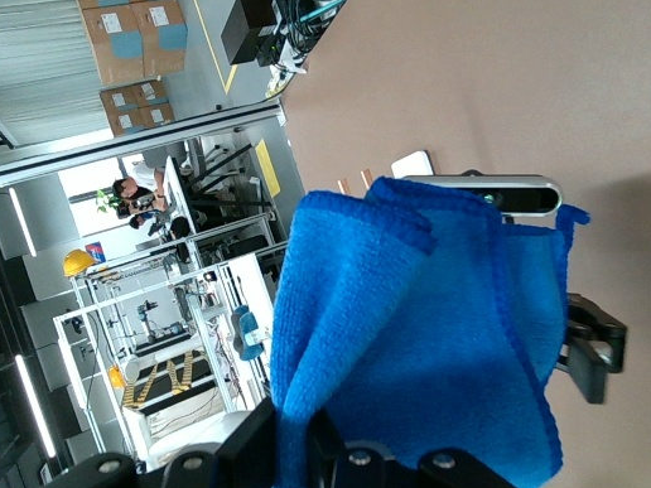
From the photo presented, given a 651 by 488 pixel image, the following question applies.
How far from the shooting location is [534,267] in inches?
8.18

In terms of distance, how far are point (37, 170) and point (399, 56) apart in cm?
95.8

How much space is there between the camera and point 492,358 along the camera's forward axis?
163 mm

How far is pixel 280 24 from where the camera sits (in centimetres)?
105.9

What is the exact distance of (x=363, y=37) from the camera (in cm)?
87.3

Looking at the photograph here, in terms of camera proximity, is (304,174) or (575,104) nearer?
(575,104)

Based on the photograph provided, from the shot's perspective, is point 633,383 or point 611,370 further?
point 633,383

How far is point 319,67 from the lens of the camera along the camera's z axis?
1.065m

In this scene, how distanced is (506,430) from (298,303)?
3.20 inches

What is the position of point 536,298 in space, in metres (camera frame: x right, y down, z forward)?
(0.088, 0.023, 0.203)

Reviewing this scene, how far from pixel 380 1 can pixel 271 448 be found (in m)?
0.808

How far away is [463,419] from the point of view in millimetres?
159

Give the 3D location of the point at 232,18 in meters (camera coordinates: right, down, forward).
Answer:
(-0.214, -0.521, 1.118)

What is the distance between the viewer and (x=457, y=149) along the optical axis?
2.426 feet

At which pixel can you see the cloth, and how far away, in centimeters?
(423,329), 16.1 centimeters

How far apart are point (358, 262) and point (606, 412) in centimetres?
61.9

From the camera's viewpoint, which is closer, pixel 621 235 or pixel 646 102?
pixel 646 102

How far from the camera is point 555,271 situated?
21.7 cm
